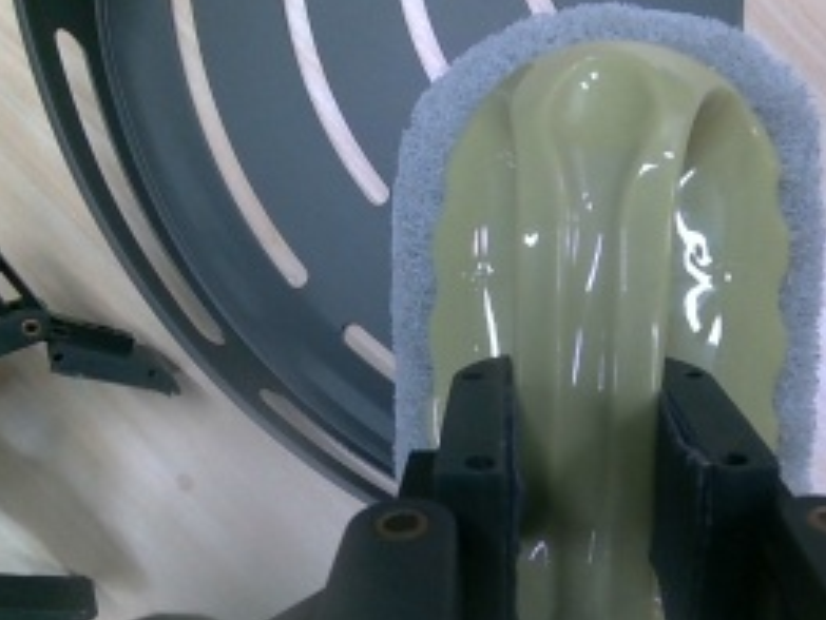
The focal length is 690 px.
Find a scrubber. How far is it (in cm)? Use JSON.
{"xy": [612, 216], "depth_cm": 9.5}
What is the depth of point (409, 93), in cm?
23.2
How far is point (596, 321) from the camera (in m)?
0.10
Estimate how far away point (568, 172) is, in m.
0.10
